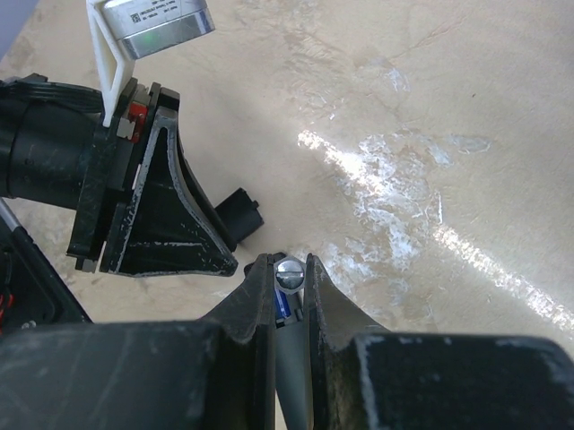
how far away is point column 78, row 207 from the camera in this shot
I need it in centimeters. ~17.5 centimeters.
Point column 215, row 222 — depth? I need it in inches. ~9.9 inches.
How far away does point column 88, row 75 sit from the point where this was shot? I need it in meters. ~0.409 meters.
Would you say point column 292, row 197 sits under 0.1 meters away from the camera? No.
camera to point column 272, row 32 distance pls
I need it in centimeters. ~32.7 centimeters.
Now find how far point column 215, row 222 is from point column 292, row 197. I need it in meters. ~0.071 meters.
